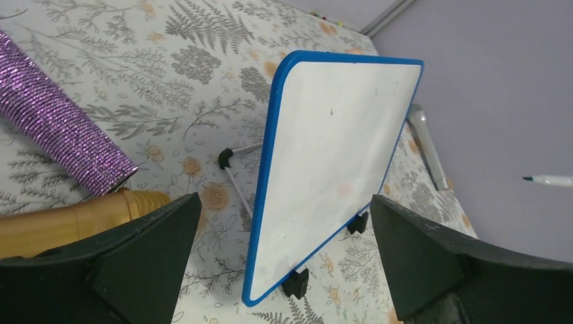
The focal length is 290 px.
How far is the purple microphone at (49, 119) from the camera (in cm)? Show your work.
Real span: about 3.6 cm
Edge pixels: (31, 138), (69, 99)
Span in pixels = sqrt((69 - 31)^2 + (138 - 99)^2) = 54 px
Distance from the camera = focal length * real span / span in pixels = 290 * 3.6 / 54 = 19.3 cm
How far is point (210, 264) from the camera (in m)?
0.264
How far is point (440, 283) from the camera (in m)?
0.081
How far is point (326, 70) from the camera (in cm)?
19.2
